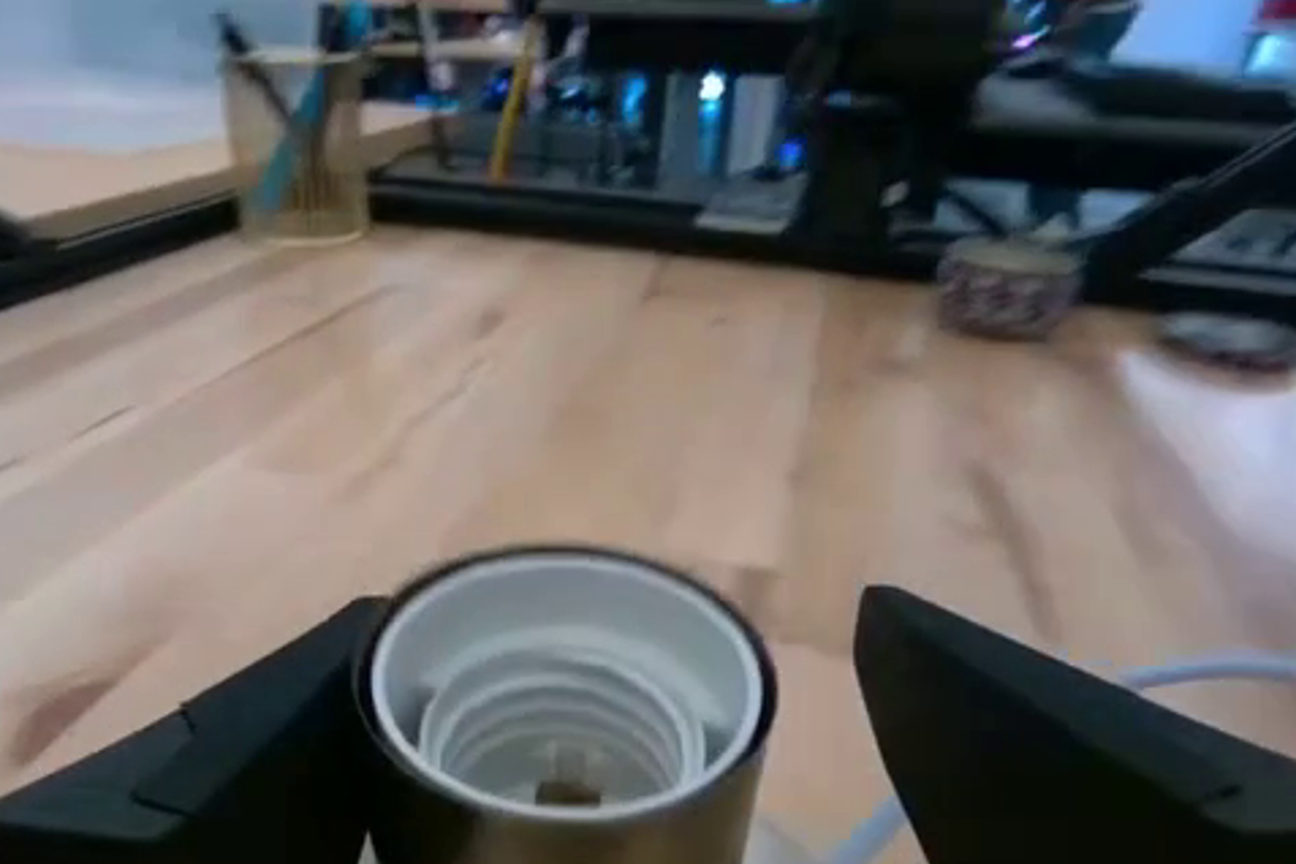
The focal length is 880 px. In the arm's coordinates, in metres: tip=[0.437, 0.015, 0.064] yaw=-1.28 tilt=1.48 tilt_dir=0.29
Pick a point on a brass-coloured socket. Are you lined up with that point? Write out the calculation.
Brass-coloured socket: pixel (561, 740)
Where the gripper would land if it went straight down: (634, 642)
Gap right in the image ≈ -0.009 m
Gap up in the image ≈ -0.014 m
Image right, in the arm's axes = (cos(yaw), sin(yaw)) = (cos(-1.28), sin(-1.28)) = (0.287, -0.958)
Image up, in the arm's axes = (-sin(yaw), cos(yaw)) = (0.958, 0.287)
Move = gap right · image right + gap up · image up = -0.009 · (0.287, -0.958) + (-0.014) · (0.958, 0.287) = (-0.016, 0.005) m
New position = tip + move = (0.437, 0.015) + (-0.016, 0.005) = (0.421, 0.020) m
Length of the move = √((-0.016)² + 0.005²) = 0.017 m
Lined up (within 0.02 m)? 0.017 < 0.02, so yes
